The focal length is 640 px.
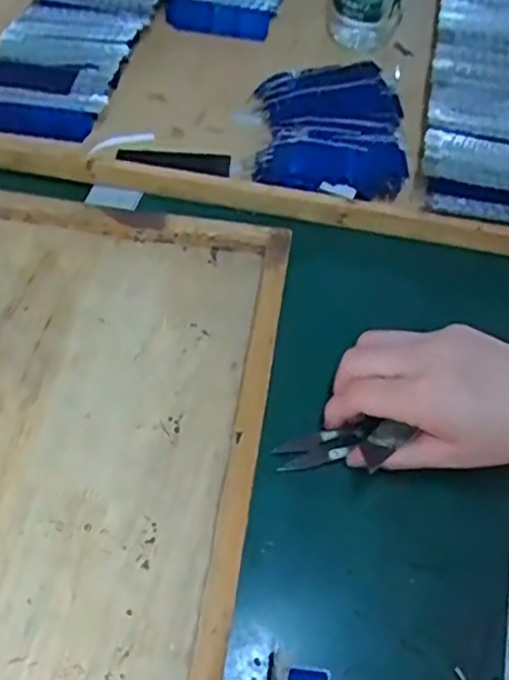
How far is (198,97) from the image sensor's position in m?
0.578

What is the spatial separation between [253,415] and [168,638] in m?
0.140

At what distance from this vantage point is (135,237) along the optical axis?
479 mm

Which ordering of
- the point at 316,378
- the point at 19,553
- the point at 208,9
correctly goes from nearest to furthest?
the point at 19,553
the point at 316,378
the point at 208,9

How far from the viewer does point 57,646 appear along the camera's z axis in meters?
0.310

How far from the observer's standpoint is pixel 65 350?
0.421 metres

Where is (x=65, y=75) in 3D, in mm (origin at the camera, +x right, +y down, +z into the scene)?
(-156, -212, 543)

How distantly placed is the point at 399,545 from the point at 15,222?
352 millimetres

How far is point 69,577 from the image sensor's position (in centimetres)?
33.2

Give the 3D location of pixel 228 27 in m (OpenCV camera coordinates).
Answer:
(-0.028, -0.288, 0.649)

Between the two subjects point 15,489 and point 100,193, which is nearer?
point 15,489

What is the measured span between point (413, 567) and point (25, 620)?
22.1 centimetres

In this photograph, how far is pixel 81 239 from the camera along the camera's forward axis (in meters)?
0.476

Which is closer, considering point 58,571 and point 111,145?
point 58,571

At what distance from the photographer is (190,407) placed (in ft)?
1.318

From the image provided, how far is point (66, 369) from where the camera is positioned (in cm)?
41.3

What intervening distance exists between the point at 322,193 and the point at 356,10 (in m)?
0.208

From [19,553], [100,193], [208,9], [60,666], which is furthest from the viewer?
[208,9]

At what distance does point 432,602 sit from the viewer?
0.348 m

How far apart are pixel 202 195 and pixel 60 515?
0.892 ft

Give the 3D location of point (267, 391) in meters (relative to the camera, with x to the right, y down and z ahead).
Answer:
(0.007, 0.034, 0.402)

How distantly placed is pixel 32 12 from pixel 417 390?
0.501 m

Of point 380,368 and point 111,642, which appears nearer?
point 111,642
